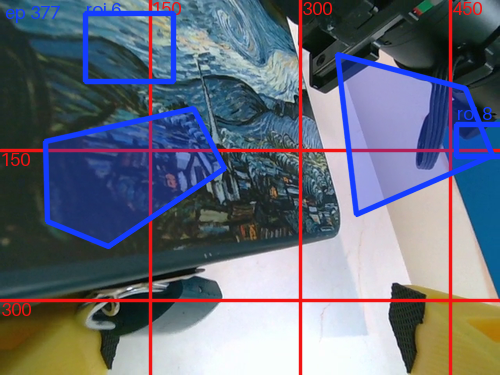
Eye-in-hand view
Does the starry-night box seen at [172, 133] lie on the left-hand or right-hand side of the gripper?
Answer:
Left.
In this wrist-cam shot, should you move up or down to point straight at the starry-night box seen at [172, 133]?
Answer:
Up.
